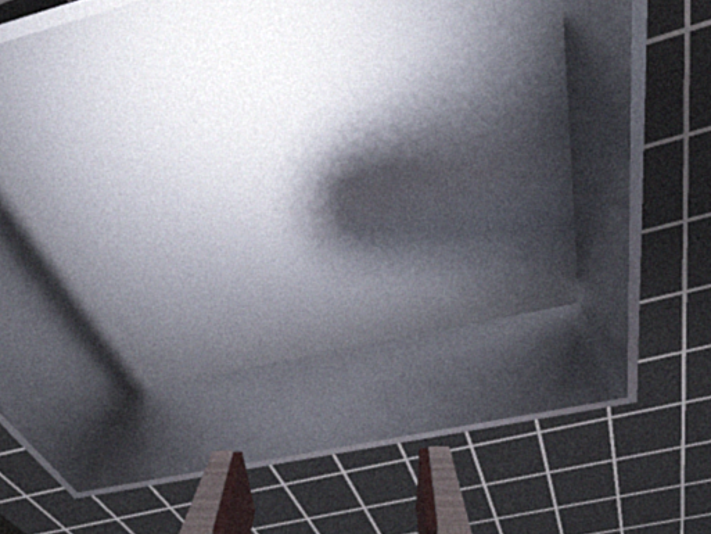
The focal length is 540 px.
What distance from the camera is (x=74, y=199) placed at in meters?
0.20

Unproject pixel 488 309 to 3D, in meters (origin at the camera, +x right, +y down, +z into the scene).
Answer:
(0.057, 0.019, 0.228)

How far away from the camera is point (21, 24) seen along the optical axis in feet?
0.40

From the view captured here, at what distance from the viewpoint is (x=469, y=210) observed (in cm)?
20.2

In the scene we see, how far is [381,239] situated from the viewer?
0.691ft

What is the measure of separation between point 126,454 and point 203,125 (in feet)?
0.46

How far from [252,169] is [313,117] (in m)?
0.03

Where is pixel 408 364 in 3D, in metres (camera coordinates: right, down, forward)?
(0.022, 0.041, 0.224)

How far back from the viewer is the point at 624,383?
180mm

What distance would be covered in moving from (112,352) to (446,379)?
0.15 meters

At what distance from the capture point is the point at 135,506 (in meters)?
0.32

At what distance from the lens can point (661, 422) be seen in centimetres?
26.9

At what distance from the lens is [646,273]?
219mm

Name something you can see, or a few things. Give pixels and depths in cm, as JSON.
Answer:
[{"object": "bin", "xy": [297, 204], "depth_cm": 20.3}]

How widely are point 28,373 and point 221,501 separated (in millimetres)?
139
